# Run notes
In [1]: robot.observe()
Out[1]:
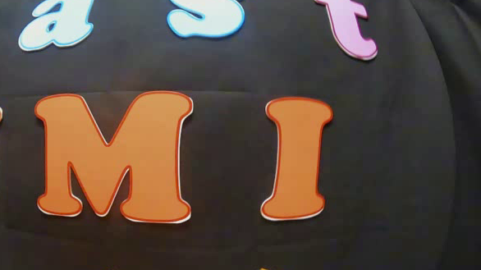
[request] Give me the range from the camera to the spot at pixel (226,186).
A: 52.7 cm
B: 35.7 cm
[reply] A
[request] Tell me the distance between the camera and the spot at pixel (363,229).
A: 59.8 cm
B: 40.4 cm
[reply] A
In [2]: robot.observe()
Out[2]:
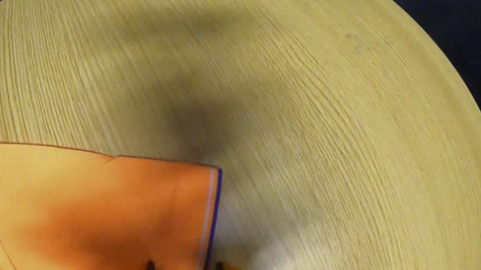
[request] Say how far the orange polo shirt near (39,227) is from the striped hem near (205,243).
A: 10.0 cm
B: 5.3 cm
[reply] A
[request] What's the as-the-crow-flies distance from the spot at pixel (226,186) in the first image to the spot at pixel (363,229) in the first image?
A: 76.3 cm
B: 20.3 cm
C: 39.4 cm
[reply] C
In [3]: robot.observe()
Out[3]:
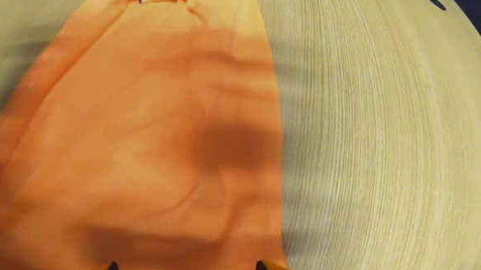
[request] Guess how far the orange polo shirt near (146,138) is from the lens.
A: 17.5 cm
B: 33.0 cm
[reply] A
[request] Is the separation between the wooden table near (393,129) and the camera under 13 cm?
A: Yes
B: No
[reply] B
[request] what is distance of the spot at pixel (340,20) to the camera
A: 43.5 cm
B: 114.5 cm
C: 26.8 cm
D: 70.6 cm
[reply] C
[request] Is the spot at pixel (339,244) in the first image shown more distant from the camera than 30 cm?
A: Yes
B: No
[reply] A
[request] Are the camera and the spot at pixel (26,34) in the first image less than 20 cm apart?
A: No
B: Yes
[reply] A
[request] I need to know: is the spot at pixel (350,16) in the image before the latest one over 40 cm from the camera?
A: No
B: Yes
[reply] A
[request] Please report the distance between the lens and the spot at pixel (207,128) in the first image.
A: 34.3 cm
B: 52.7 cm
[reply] B
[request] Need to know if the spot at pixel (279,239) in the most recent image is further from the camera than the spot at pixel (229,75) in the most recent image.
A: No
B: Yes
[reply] A
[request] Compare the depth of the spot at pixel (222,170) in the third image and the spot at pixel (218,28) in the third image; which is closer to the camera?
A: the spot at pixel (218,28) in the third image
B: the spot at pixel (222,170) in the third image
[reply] B
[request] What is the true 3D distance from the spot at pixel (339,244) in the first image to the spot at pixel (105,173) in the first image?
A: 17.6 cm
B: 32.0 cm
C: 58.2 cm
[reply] C
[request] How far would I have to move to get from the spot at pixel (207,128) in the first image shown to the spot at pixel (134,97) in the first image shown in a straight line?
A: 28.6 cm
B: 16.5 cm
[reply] B
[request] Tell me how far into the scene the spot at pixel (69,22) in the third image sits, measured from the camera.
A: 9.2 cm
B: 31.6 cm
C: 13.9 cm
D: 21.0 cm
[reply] D
